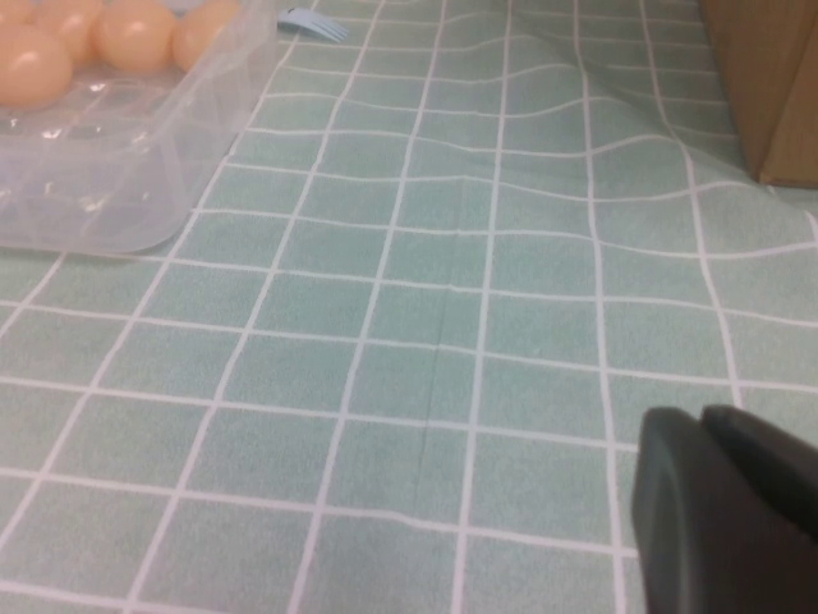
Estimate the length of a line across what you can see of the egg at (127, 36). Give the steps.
Real size ~ 4.5 cm
Endpoints: (92, 36), (171, 36)
Apparent size = 171 - 92 = 79 px
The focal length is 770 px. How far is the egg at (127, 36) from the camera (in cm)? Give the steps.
Depth = focal length * real size / apparent size = 770 * 4.5 / 79 = 43.9 cm
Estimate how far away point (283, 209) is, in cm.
37.8
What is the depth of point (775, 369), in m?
0.297
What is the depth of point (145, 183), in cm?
32.8
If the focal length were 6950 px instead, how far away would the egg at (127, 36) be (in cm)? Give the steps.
Depth = focal length * real size / apparent size = 6950 * 4.5 / 79 = 395.9 cm
